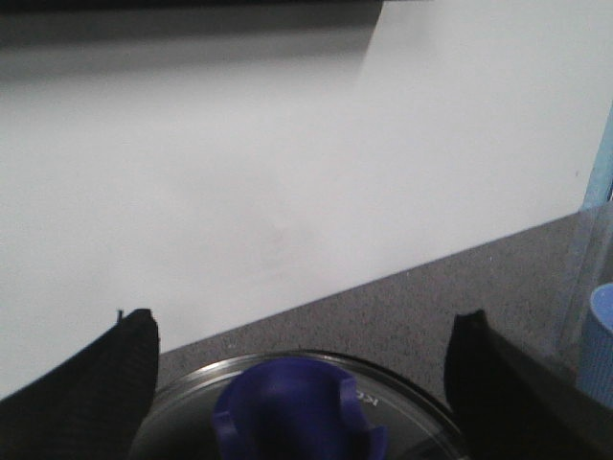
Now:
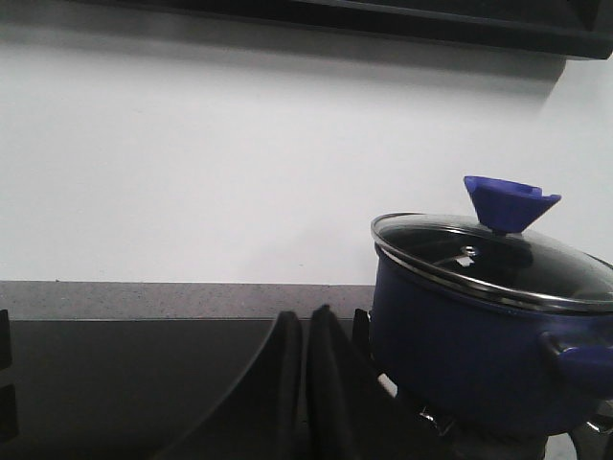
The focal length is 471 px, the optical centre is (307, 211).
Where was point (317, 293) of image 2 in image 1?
hidden
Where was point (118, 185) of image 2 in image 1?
out of view
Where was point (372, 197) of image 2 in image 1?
[154, 235]
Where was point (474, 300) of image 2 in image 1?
out of view
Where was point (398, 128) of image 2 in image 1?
[167, 134]
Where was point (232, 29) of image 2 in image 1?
out of view
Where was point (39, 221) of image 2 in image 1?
out of view
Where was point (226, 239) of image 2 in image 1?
out of view
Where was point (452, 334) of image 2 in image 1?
out of view
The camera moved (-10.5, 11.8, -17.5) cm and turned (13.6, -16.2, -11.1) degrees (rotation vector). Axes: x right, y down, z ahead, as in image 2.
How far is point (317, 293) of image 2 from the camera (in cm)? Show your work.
In image 1: hidden, so can't triangulate
Depth ~ 57.6 cm
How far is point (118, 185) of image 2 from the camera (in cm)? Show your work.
In image 1: out of view, so can't triangulate
Depth ~ 52.6 cm
